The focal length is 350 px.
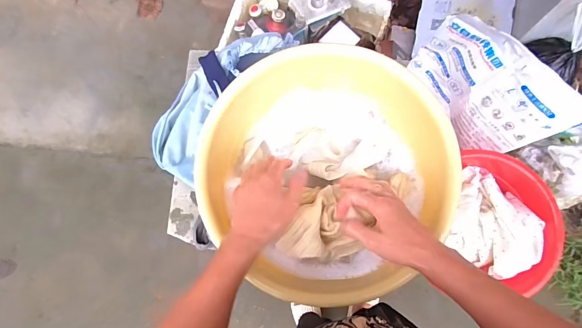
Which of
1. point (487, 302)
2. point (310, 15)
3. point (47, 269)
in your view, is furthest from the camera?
point (47, 269)

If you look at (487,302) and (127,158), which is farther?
(127,158)

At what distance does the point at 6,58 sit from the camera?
5.505ft

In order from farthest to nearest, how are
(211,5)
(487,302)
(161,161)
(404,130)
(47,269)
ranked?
(211,5)
(47,269)
(161,161)
(404,130)
(487,302)

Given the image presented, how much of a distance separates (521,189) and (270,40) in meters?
0.738

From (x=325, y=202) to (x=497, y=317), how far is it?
0.796 feet

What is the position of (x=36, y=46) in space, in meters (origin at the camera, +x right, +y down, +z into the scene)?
(-1.217, -0.560, 1.678)

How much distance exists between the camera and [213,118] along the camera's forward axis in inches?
20.68

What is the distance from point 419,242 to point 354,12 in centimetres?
122.0

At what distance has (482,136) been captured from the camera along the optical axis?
87.1cm

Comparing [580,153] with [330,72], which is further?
[580,153]

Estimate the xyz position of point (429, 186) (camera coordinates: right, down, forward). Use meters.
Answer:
(0.218, 0.036, 0.554)

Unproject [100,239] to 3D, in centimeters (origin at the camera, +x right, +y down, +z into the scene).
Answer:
(-79.8, 31.7, 147.0)

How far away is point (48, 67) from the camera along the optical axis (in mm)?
1630

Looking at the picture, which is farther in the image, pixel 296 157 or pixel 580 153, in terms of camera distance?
pixel 580 153

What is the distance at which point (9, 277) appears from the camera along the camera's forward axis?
1.368 metres

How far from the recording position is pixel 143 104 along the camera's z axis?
156.9 cm

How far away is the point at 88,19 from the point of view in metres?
1.784

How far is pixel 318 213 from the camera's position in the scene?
48.9 centimetres

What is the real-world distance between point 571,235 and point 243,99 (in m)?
1.441

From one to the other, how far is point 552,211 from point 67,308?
5.532 ft

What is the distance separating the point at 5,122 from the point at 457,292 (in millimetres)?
1863

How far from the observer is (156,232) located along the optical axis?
4.951 feet
